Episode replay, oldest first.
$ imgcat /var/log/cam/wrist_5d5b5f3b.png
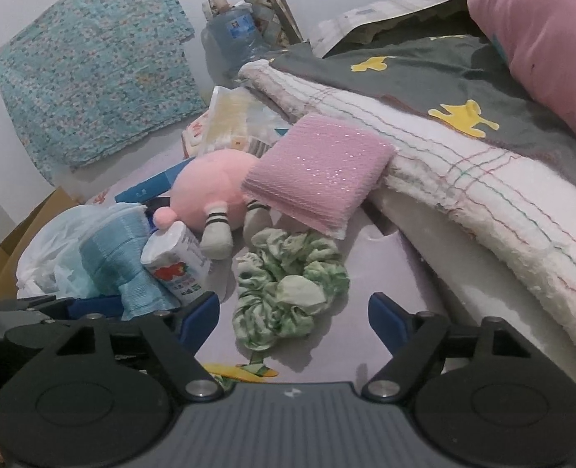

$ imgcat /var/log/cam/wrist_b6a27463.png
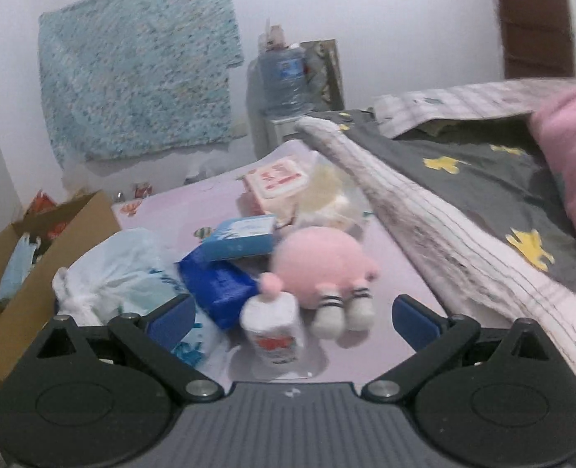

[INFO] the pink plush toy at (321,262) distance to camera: 0.27 m.
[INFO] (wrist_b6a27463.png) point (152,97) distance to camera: 1.66 m.
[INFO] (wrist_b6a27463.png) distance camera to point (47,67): 1.33 m.
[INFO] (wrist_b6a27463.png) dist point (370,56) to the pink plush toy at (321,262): 2.04 m.
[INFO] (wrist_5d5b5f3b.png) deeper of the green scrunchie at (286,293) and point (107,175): Point (107,175).
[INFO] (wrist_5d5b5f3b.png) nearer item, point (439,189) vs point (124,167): Point (439,189).
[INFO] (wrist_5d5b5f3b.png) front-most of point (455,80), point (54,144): Point (455,80).
